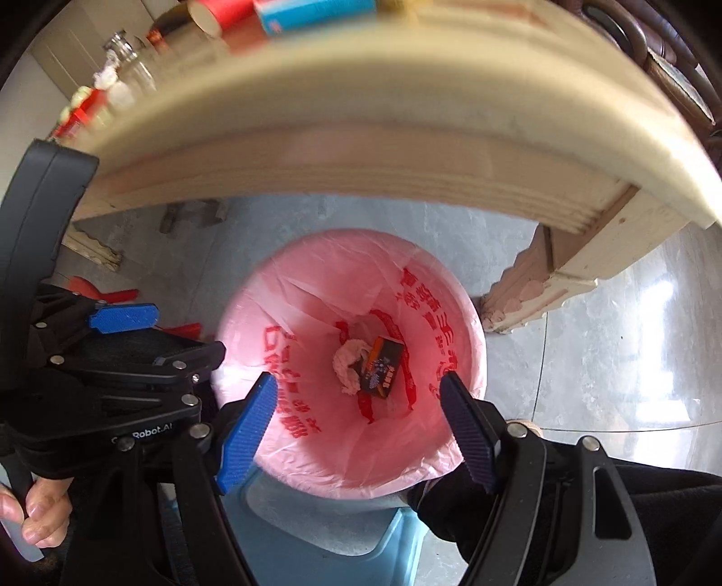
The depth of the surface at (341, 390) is 44.7 cm.
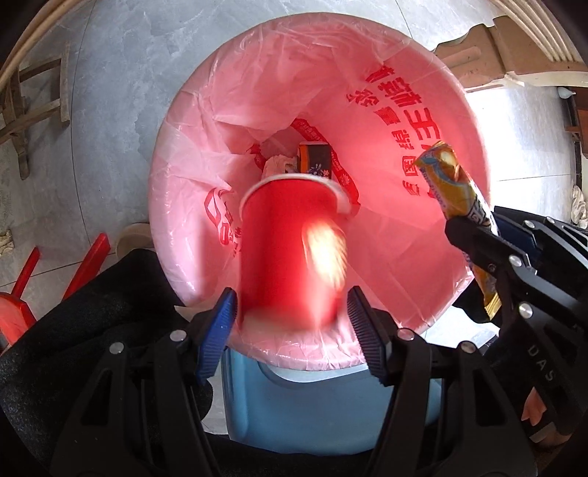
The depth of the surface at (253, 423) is 19.4 cm.
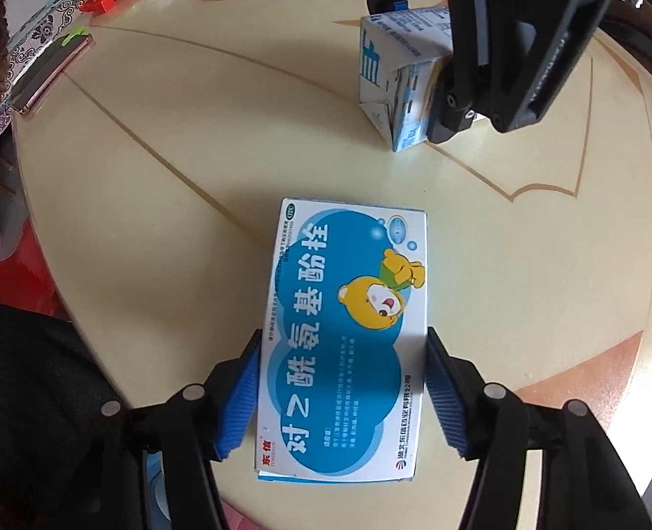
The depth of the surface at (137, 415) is 6.9 cm.
